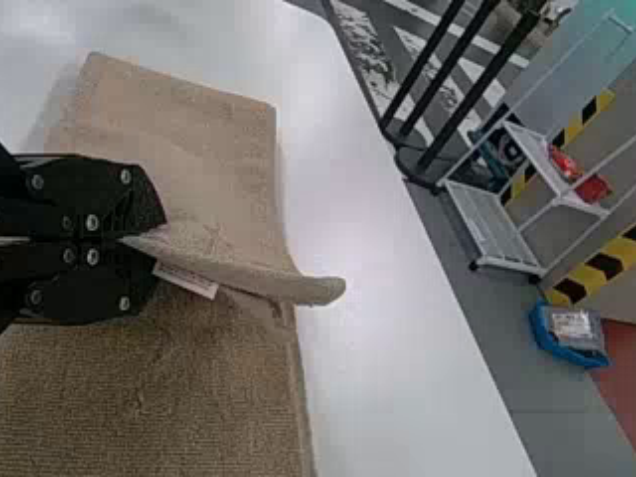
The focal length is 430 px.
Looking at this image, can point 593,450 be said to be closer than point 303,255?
No

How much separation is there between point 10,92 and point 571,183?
6.390 feet

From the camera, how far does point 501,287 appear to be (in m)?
1.968

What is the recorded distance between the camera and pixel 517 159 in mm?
2403

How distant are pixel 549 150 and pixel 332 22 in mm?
2399

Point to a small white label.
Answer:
[185, 279]

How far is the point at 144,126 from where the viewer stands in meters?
0.364

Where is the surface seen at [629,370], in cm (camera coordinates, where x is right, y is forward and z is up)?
(140.6, 195.4, -59.8)

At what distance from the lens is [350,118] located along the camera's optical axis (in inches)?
22.33

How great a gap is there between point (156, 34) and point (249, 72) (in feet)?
0.375

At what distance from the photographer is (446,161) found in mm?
2558

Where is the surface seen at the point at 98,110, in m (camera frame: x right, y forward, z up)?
(-0.181, 0.351, 0.106)

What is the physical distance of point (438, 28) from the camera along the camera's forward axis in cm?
198.8

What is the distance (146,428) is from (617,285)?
2240mm

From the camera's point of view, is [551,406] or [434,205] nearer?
[551,406]

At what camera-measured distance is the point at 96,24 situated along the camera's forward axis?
457mm

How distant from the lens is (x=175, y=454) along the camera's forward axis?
213 mm

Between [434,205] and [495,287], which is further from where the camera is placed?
[434,205]
